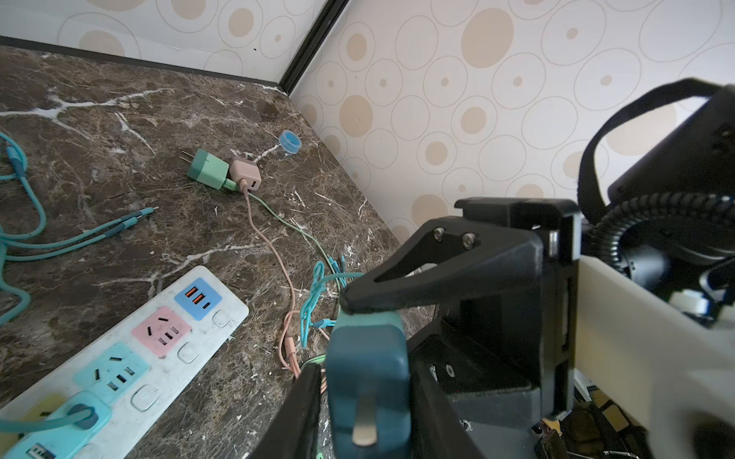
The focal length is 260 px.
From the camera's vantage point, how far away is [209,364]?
0.912 feet

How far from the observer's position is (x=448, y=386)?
11.9 cm

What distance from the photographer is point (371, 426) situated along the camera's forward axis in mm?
72

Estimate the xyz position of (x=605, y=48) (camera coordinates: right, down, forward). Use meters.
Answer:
(0.476, -0.334, 0.505)

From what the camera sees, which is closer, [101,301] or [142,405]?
[142,405]

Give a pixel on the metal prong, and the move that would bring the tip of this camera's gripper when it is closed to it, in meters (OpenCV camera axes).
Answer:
(364,421), offset (0.001, 0.000, -0.021)

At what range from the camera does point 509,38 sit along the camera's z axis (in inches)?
21.85

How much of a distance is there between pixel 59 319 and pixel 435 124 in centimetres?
71.0

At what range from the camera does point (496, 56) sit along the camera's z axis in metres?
0.57

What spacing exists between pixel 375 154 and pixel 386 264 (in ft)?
2.18

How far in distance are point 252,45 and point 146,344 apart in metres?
0.62

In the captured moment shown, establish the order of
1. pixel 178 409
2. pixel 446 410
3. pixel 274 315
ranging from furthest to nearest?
pixel 274 315, pixel 178 409, pixel 446 410

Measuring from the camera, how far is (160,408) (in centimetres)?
21.4

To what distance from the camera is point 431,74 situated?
632mm

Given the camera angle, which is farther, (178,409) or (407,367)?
(178,409)

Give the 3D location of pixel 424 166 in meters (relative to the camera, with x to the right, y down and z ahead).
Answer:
(0.168, -0.163, 0.711)

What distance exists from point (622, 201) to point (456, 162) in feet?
1.85

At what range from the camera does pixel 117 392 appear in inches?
7.95

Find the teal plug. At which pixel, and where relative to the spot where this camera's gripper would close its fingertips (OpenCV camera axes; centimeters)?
[368, 365], offset (0.2, -1.3, -1.7)
